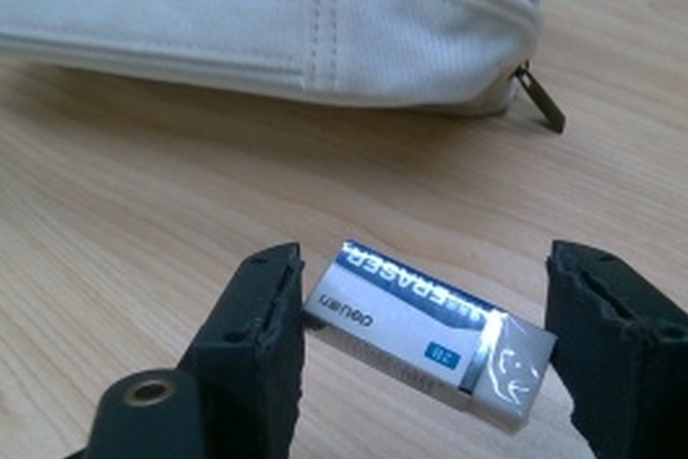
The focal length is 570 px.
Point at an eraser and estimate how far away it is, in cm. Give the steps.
Pixel: (392, 316)
Edge pixels: (319, 282), (537, 387)
Size in the image = √((537 - 319)² + (387 - 282)²) = 242 px
True size ≈ 3.6 cm
Distance = focal length · true size / size in the image = 570 · 3.6 / 242 = 8.5 cm
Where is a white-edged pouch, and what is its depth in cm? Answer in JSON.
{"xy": [371, 19], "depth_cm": 13.5}
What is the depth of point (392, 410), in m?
0.153
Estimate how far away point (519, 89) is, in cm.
23.0
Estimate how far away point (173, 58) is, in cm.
15.0
